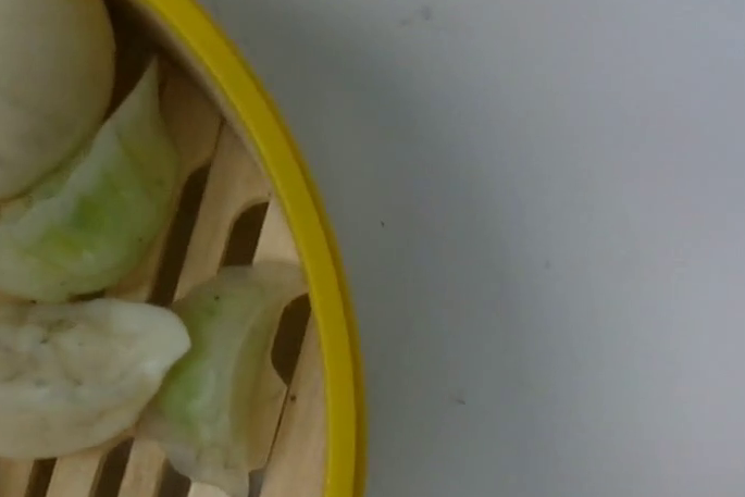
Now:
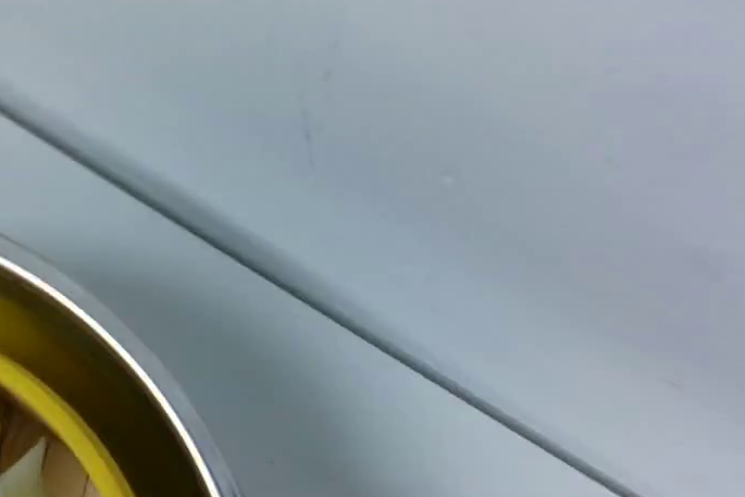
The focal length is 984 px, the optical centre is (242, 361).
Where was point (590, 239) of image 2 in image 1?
out of view
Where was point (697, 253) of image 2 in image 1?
out of view
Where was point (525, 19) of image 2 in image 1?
out of view
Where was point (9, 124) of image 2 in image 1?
out of view
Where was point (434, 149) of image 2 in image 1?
out of view
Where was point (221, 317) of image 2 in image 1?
out of view
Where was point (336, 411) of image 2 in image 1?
out of view
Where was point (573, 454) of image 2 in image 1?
out of view
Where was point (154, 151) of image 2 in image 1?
out of view
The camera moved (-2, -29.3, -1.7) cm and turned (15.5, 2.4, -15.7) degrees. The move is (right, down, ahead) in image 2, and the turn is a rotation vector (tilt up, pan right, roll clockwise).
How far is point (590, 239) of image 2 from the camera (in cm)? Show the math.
In image 1: out of view, so can't triangulate
Depth: about 34.9 cm
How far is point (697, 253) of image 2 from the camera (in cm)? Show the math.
In image 1: out of view, so can't triangulate
Depth: about 34.8 cm
